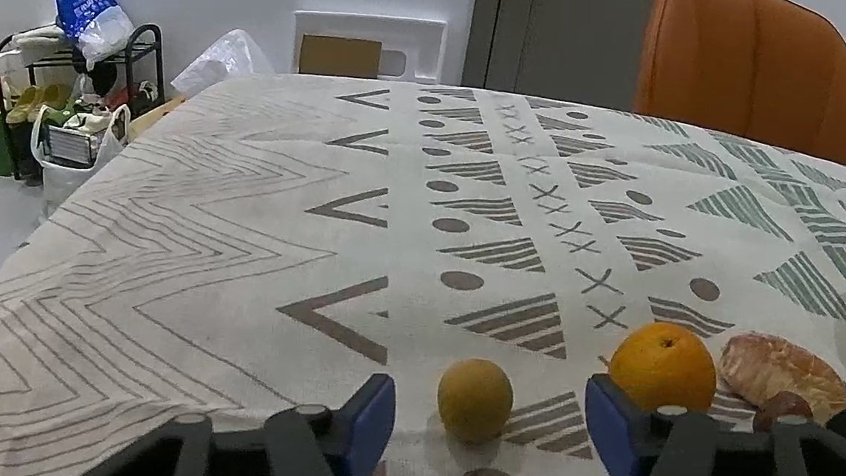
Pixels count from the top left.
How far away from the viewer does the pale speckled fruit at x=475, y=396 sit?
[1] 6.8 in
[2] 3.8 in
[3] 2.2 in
1
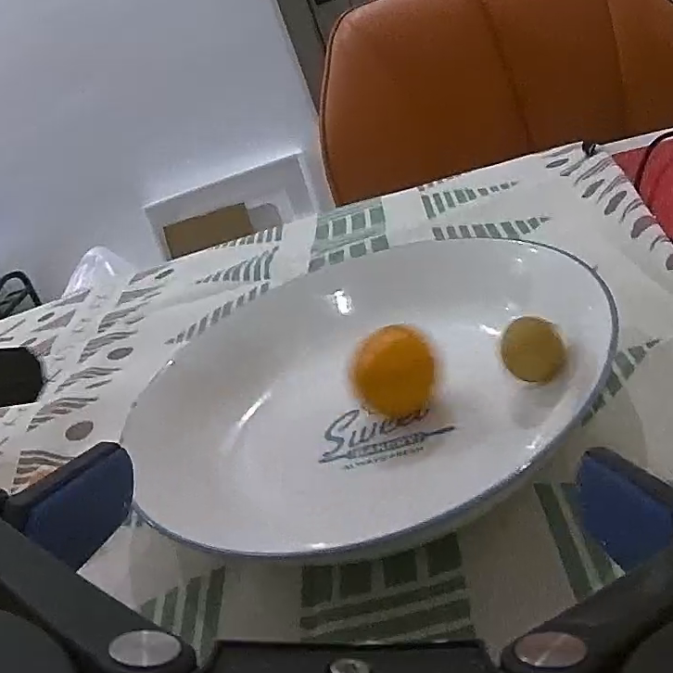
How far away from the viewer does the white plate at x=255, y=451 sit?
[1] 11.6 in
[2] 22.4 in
1
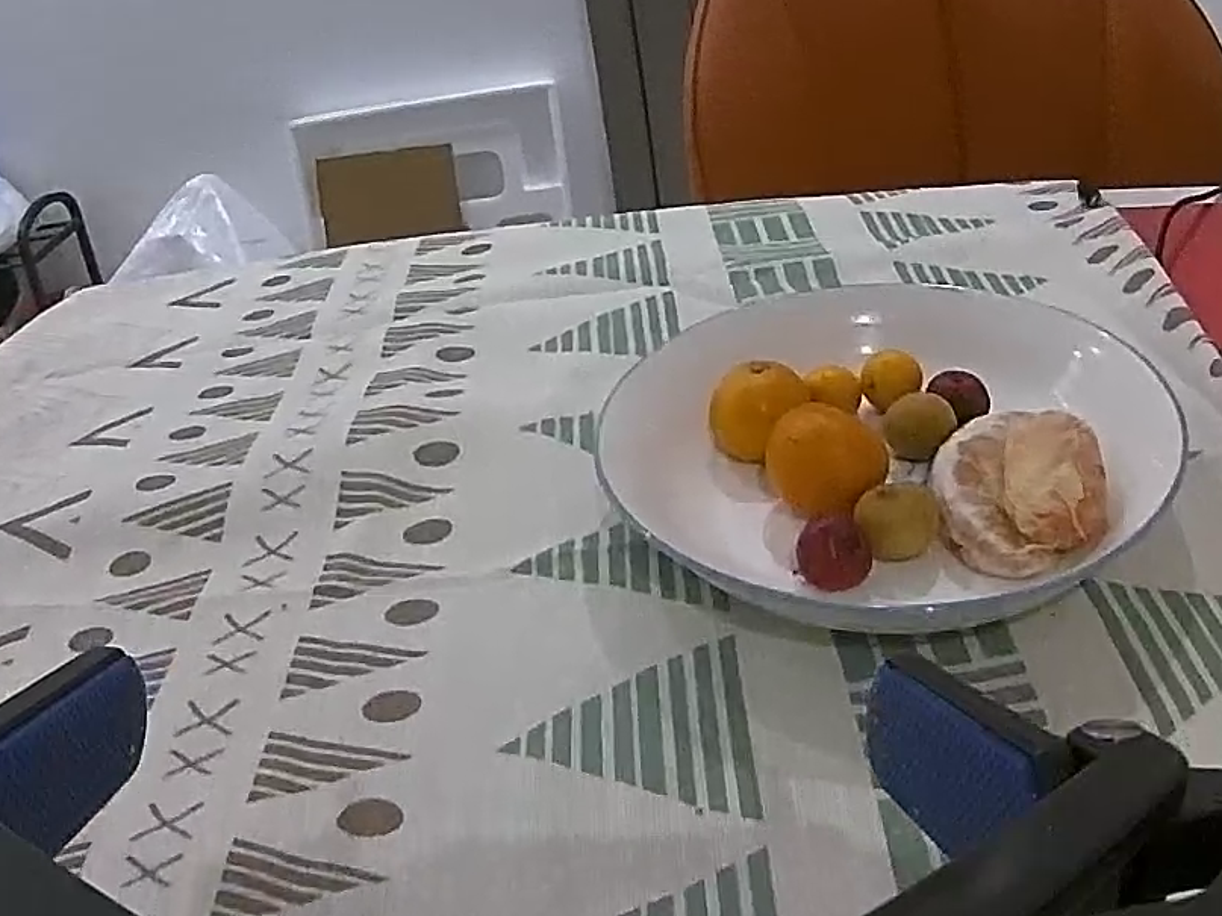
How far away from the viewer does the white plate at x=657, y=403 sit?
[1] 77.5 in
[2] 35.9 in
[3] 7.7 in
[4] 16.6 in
4
